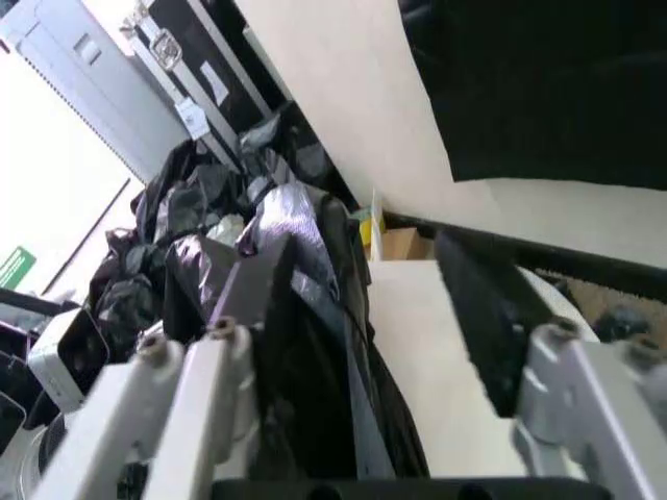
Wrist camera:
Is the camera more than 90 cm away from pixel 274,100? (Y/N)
Y
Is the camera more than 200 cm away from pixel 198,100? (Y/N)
N
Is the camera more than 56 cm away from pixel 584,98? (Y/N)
N
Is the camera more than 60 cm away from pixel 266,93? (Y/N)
Y
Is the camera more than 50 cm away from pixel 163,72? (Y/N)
Y
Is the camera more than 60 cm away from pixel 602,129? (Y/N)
N
